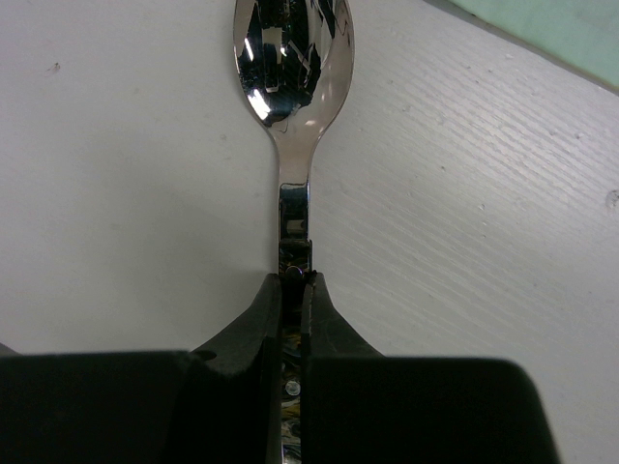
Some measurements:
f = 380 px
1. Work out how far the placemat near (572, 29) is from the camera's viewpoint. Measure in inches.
The depth is 5.3 inches.
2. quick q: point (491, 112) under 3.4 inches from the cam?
no
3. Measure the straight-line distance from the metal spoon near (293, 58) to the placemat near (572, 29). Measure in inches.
Straight line: 3.9 inches.
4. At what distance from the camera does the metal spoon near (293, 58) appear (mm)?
Approximately 132 millimetres.
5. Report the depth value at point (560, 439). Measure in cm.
Maybe 15.5 centimetres.
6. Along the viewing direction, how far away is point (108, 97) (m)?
Looks like 0.148 metres.
